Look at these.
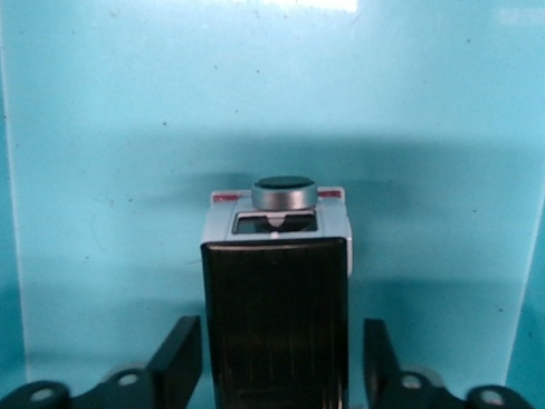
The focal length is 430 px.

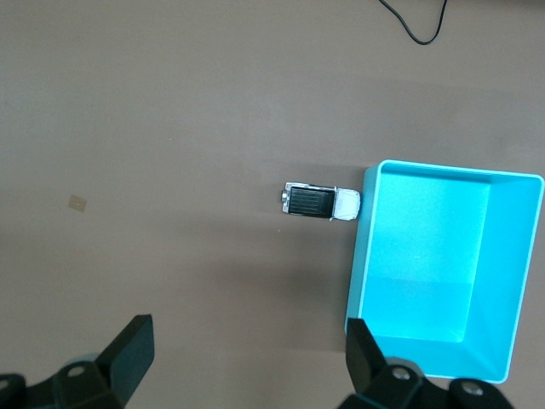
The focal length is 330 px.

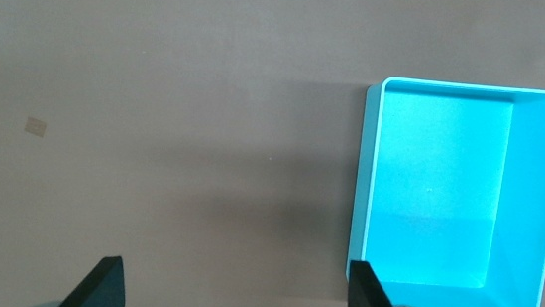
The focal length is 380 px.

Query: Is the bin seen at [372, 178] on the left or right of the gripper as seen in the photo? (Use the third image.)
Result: right
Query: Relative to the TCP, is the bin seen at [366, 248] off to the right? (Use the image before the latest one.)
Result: yes
